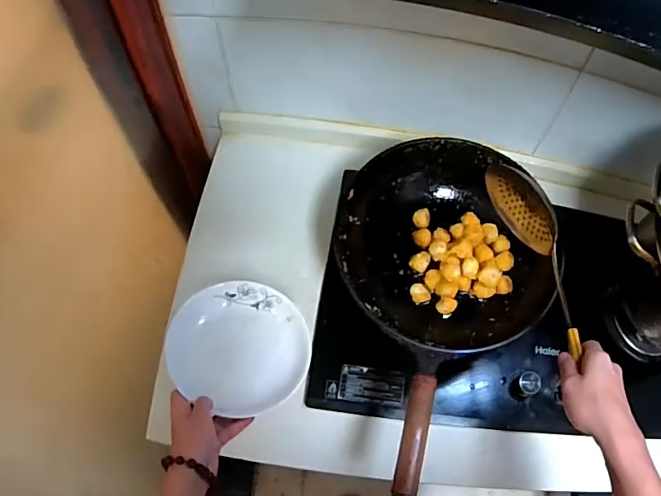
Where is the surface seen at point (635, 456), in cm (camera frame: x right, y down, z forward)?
(28.3, 19.1, 37.5)

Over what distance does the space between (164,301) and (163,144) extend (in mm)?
278

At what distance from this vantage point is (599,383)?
0.435 meters

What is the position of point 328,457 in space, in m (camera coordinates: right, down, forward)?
(-0.008, 0.319, 0.723)

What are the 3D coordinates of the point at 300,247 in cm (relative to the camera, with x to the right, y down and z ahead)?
(-5.2, -0.1, 85.9)

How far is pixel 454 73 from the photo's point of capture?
761 mm

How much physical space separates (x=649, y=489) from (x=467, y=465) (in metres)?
0.364

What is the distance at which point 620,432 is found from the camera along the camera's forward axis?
39.3cm

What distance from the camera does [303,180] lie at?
89.8cm

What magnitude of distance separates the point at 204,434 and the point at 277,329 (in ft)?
0.599

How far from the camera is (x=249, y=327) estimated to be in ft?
2.146

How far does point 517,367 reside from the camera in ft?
2.495

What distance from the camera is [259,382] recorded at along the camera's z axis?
631 mm

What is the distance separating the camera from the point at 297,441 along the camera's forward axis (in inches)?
28.40

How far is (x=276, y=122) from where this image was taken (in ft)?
3.055
